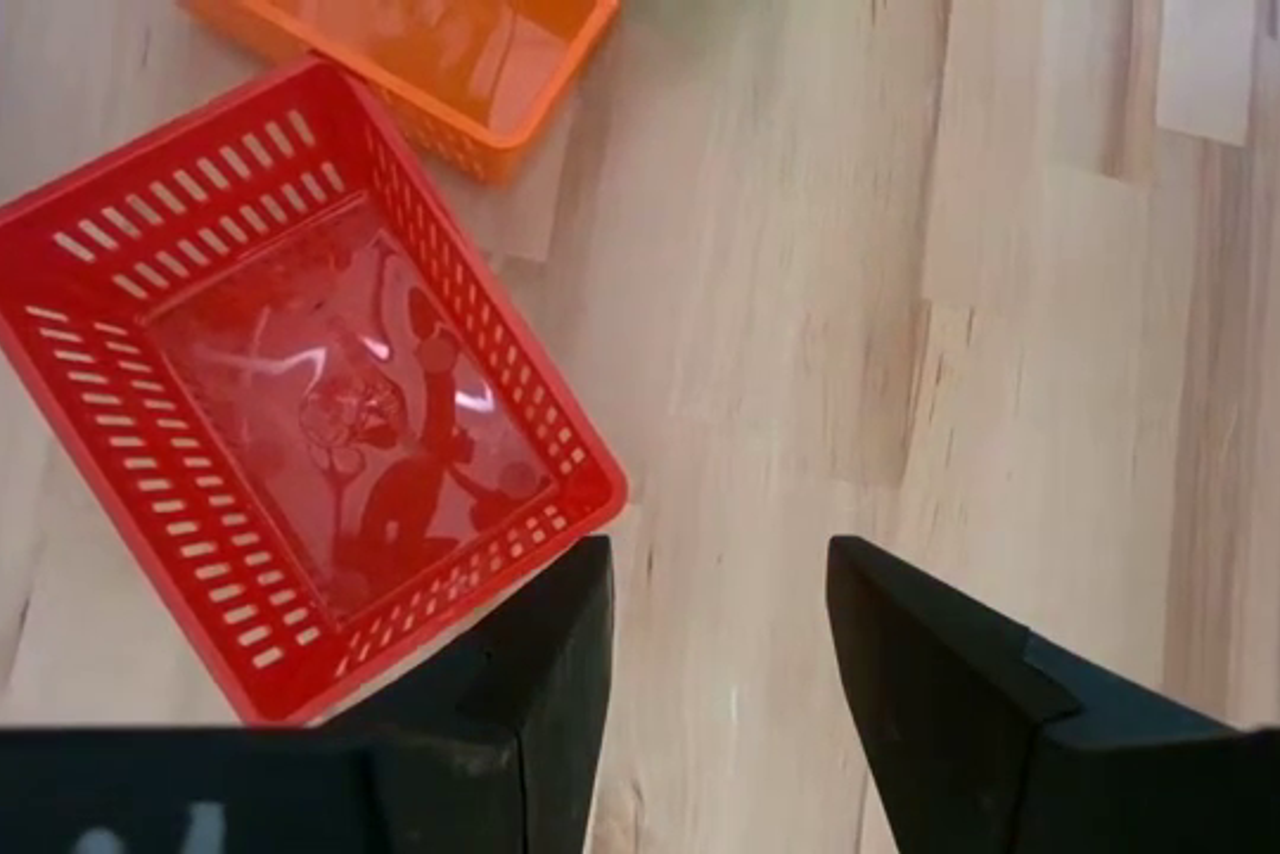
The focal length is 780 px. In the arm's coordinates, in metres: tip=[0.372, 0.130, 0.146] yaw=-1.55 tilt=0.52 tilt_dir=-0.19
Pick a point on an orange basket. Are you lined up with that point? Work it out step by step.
Orange basket: at (470, 62)
Spot straight below the gripper: (641, 553)
Offset right in the picture ≈ -0.063 m
Offset up in the picture ≈ 0.168 m
Picture right, in the arm's axes = (cos(yaw), sin(yaw)) = (cos(-1.55), sin(-1.55)) = (0.021, -1.000)
Picture up, in the arm's axes = (-sin(yaw), cos(yaw)) = (1.000, 0.021)
Move = offset right × picture right + offset up × picture up = -0.063 × (0.021, -1.000) + 0.168 × (1.000, 0.021) = (0.167, 0.067) m
New position = tip + move = (0.372, 0.130) + (0.167, 0.067) = (0.539, 0.197) m
Length of the move = √(0.167² + 0.067²) = 0.180 m
Lined up (within 0.02 m)? 0.180 ≥ 0.02, so no
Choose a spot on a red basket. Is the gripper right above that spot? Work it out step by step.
Red basket: at (292, 378)
Spot straight below the gripper: (641, 553)
Offset right in the picture ≈ -0.113 m
Offset up in the picture ≈ 0.054 m
Picture right, in the arm's axes = (cos(yaw), sin(yaw)) = (cos(-1.55), sin(-1.55)) = (0.021, -1.000)
Picture up, in the arm's axes = (-sin(yaw), cos(yaw)) = (1.000, 0.021)
Move = offset right × picture right + offset up × picture up = -0.113 × (0.021, -1.000) + 0.054 × (1.000, 0.021) = (0.052, 0.114) m
New position = tip + move = (0.372, 0.130) + (0.052, 0.114) = (0.424, 0.244) m
Length of the move = √(0.052² + 0.114²) = 0.125 m
Lined up (within 0.02 m)? 0.125 ≥ 0.02, so no
